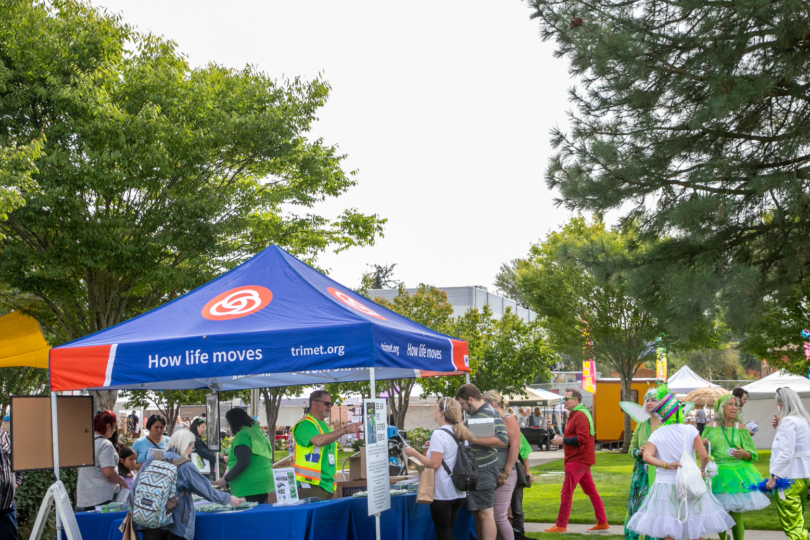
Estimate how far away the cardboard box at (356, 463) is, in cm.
868.0
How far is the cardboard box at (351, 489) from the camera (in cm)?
854.7
